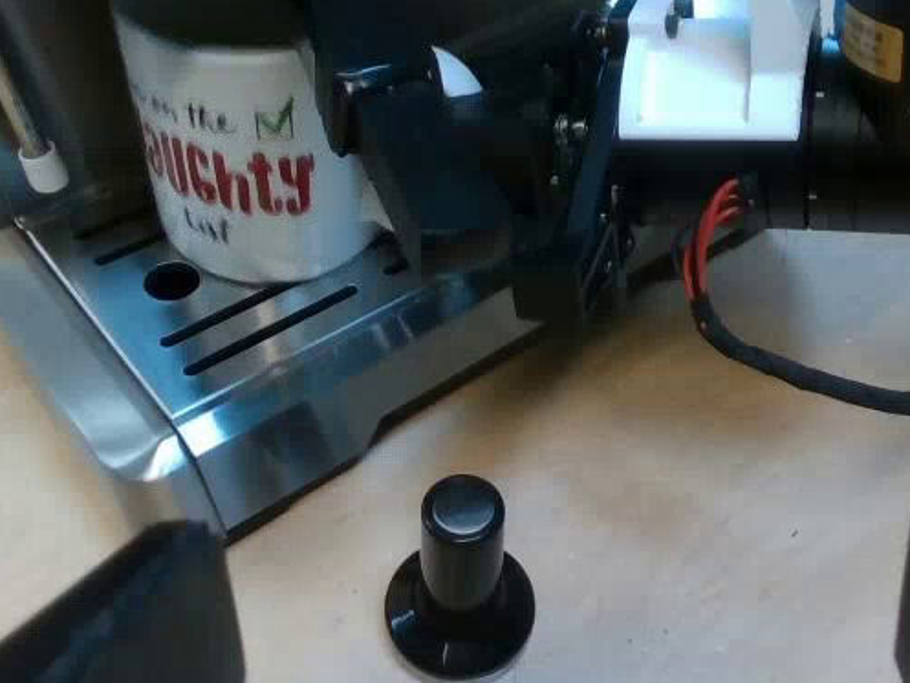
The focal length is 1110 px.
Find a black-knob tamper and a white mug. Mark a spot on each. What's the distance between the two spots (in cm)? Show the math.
Black-knob tamper: at (460, 601), depth ≈ 34.6 cm
White mug: at (260, 205), depth ≈ 36.3 cm
Difference across the image ≈ 14.2 cm
Depth difference = 36.3 − 34.6 = 1.7 cm
Total distance = √(difference across the image² + depth difference²) = √(14.2² + 1.7²) = 14.3 cm
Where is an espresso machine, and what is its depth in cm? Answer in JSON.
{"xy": [216, 394], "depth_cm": 36.0}
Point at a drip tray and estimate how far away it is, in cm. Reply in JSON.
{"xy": [277, 379], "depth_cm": 36.7}
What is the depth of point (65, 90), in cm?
37.6
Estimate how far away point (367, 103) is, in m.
0.24
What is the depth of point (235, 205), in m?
0.36
